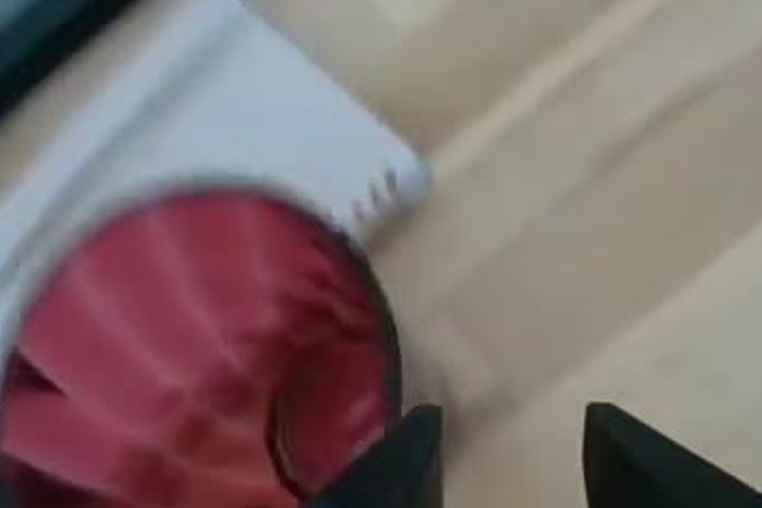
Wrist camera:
(1) I need to point straight at the pale folded rectangle at (x=231, y=105). How much left/right, how much up/down, in centimetres? A rough figure will do.
Solution: left: 10; up: 4
(2) Along the direction of approach, how far does the pale folded rectangle at (x=231, y=105) lie ahead of the tips, in centimetres? A rough figure will do.
Solution: 19
